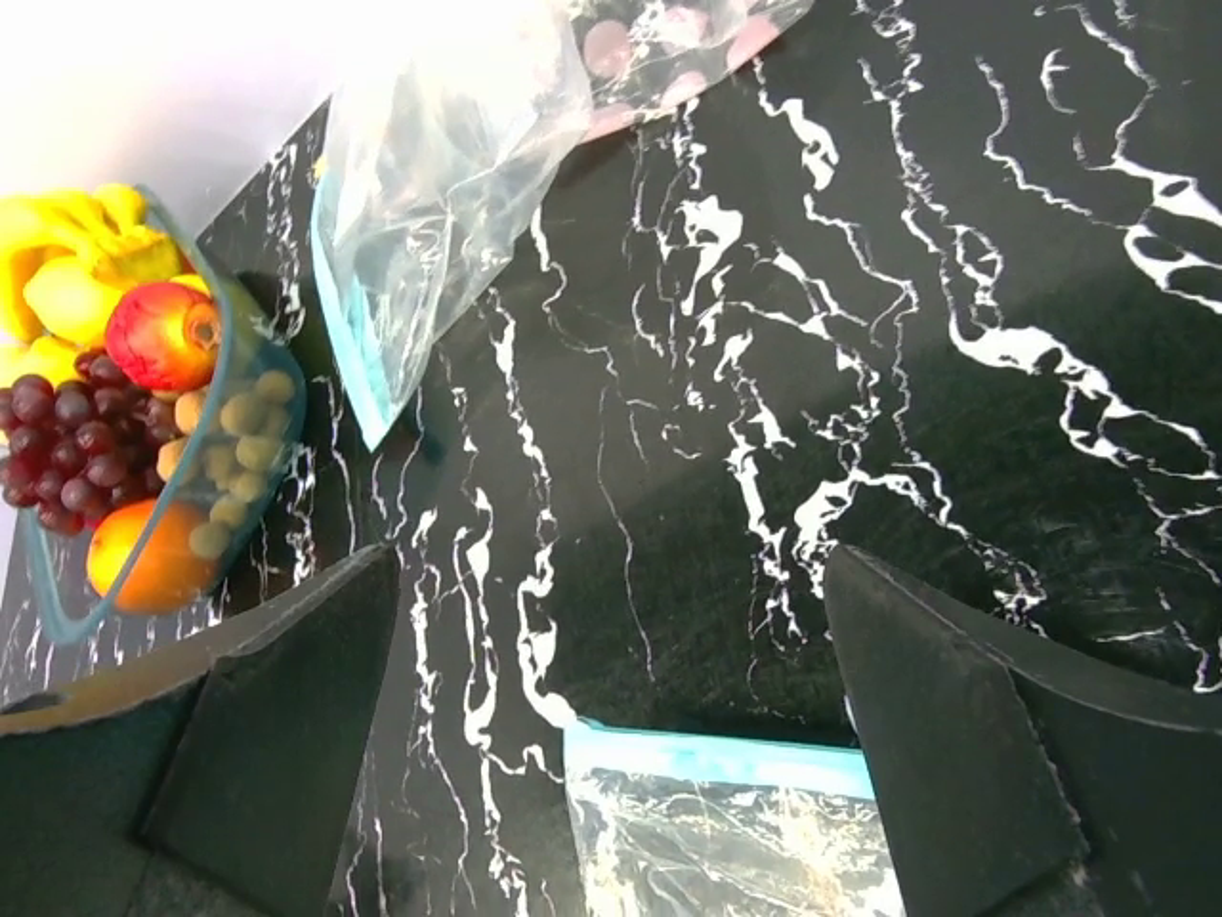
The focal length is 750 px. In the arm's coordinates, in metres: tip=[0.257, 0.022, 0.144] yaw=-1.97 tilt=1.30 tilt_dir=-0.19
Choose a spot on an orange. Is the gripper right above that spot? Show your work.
Orange: pixel (167, 577)
Where the gripper would land: (853, 636)
Offset right in the picture ~ -0.400 m
Offset up in the picture ~ 0.063 m
Picture right, in the arm's axes = (cos(yaw), sin(yaw)) = (cos(-1.97), sin(-1.97)) = (-0.389, -0.921)
Picture up, in the arm's axes = (-sin(yaw), cos(yaw)) = (0.921, -0.389)
Move = offset right * picture right + offset up * picture up = -0.400 * (-0.389, -0.921) + 0.063 * (0.921, -0.389) = (0.214, 0.344) m
New position = tip + move = (0.257, 0.022) + (0.214, 0.344) = (0.471, 0.366) m
Length of the move = sqrt(0.214**2 + 0.344**2) = 0.405 m
Lined up (within 0.02 m)? 0.405 >= 0.02, so no
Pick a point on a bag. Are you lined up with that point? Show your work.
Bag: pixel (464, 100)
Where the gripper would land: (853, 636)
Offset right in the picture ~ -0.153 m
Offset up in the picture ~ 0.282 m
Picture right, in the arm's axes = (cos(yaw), sin(yaw)) = (cos(-1.97), sin(-1.97)) = (-0.389, -0.921)
Picture up, in the arm's axes = (-sin(yaw), cos(yaw)) = (0.921, -0.389)
Move = offset right * picture right + offset up * picture up = -0.153 * (-0.389, -0.921) + 0.282 * (0.921, -0.389) = (0.319, 0.031) m
New position = tip + move = (0.257, 0.022) + (0.319, 0.031) = (0.576, 0.053) m
Length of the move = sqrt(0.319**2 + 0.031**2) = 0.321 m
Lined up (within 0.02 m)? 0.321 >= 0.02, so no
